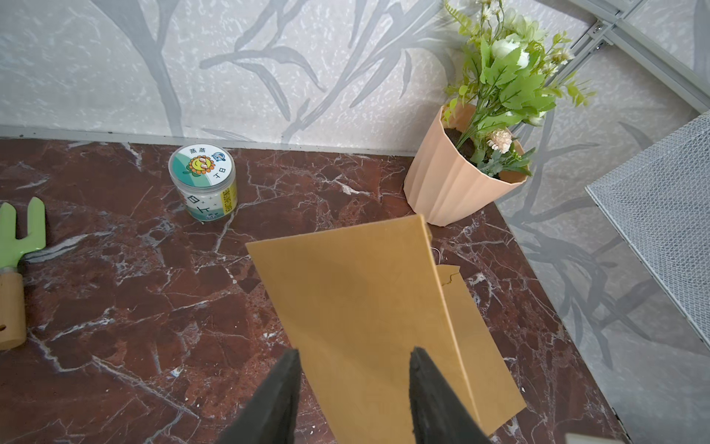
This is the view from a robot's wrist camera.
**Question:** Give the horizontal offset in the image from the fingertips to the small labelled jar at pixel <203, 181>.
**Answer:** left by 21.2 centimeters

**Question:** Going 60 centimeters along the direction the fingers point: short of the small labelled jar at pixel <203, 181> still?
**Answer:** nope

